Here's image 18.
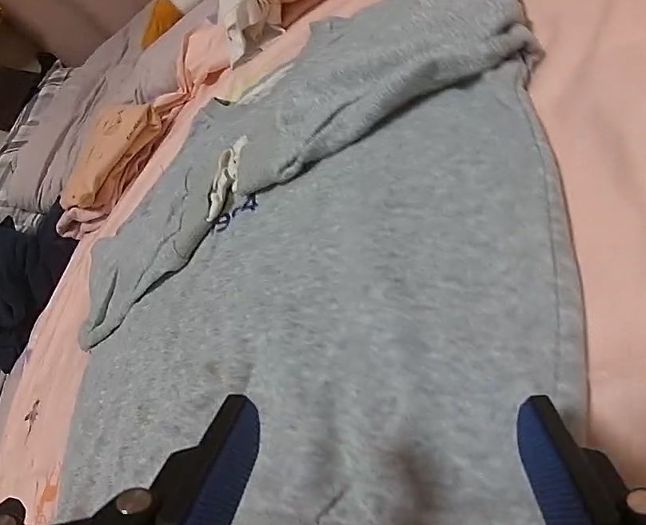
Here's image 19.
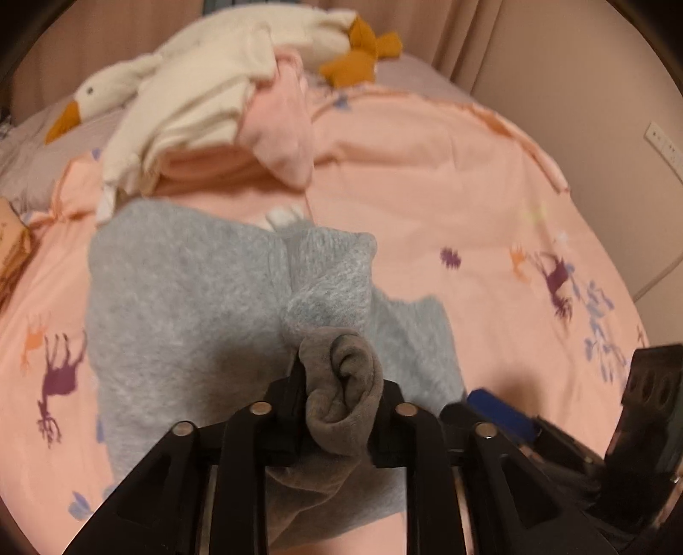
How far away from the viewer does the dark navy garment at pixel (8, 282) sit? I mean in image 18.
0.656m

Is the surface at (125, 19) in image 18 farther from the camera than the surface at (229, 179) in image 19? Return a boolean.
true

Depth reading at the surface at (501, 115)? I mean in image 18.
0.209m

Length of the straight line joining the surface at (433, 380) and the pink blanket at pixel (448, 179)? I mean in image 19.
0.304m

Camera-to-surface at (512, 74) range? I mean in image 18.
0.216m

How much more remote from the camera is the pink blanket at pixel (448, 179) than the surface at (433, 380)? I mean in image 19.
0.175m

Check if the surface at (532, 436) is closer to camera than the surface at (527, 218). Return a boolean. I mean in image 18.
true

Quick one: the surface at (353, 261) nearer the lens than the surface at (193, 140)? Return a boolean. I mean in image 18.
true

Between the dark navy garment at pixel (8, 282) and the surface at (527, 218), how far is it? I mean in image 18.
0.753m

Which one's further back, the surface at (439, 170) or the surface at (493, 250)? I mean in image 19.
the surface at (439, 170)

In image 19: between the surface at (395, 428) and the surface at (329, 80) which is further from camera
the surface at (329, 80)

